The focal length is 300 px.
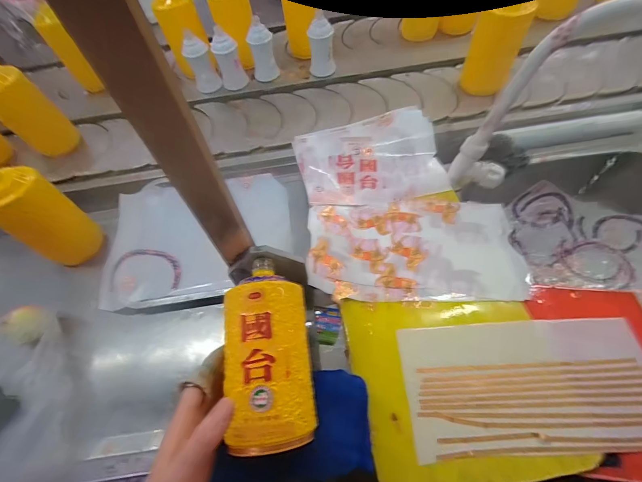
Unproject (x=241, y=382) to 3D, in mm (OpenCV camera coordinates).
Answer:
(-73, 130, 278)

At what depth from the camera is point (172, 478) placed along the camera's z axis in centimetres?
22.1

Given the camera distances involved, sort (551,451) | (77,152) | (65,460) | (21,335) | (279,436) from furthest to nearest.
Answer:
(77,152)
(21,335)
(65,460)
(551,451)
(279,436)

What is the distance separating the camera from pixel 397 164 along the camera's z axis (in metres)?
0.571

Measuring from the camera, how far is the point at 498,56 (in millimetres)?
586

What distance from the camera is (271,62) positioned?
71.8 cm

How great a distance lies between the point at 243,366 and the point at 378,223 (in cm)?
32.6

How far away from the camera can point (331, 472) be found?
1.014ft

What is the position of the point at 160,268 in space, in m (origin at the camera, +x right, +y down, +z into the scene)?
(-0.265, 0.046, 0.500)

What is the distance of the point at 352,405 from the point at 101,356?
35.1cm

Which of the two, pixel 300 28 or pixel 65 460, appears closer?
pixel 65 460

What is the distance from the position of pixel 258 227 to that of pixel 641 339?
58.7 cm

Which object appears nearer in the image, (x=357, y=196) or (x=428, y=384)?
(x=428, y=384)

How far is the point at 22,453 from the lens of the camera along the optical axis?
344 mm

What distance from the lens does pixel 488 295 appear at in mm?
421

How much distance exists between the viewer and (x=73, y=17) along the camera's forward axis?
6.58 inches

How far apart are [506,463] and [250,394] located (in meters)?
0.282

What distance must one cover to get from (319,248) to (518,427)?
0.323 m

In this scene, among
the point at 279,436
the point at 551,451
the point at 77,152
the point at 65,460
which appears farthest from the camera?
the point at 77,152

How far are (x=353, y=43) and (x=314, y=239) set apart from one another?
0.633 meters

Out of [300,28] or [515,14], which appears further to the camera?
[300,28]

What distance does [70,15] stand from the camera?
0.545 feet

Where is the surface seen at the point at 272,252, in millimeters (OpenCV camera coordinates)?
(-58, 14, 363)
